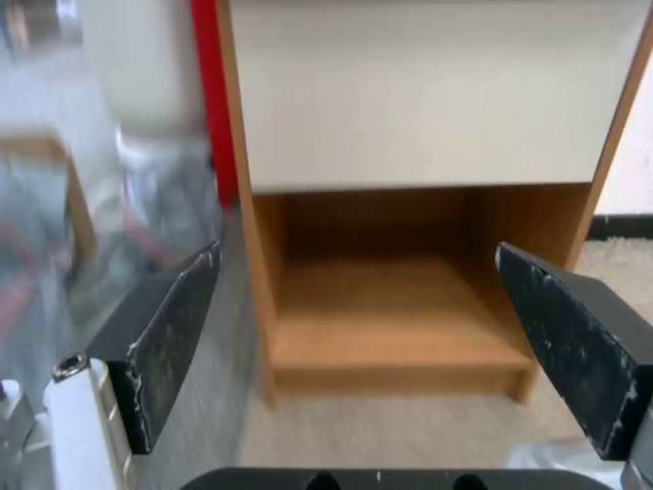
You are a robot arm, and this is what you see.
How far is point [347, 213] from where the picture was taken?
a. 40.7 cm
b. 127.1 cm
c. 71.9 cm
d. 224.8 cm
c. 71.9 cm
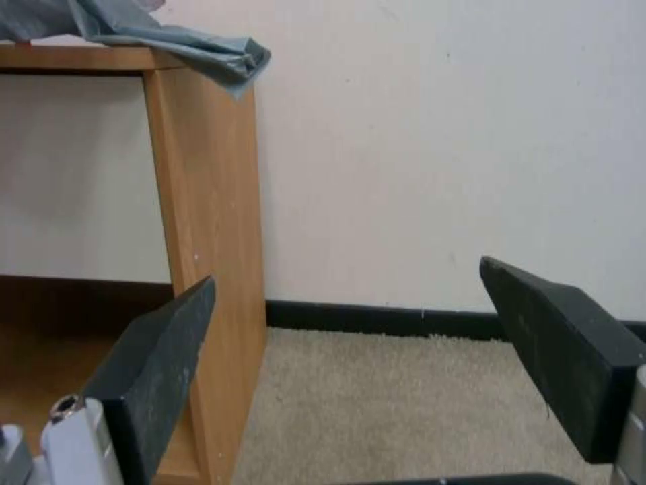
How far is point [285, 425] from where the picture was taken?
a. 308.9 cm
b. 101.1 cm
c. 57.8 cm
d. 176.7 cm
c. 57.8 cm
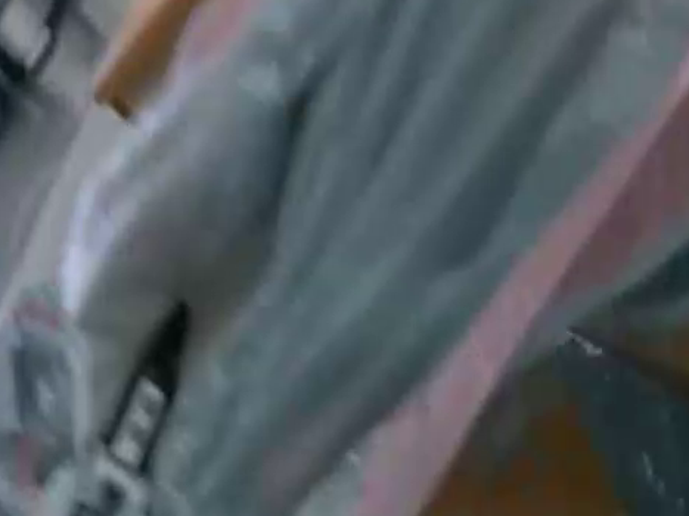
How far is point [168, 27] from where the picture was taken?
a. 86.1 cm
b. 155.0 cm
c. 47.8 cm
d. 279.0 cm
c. 47.8 cm
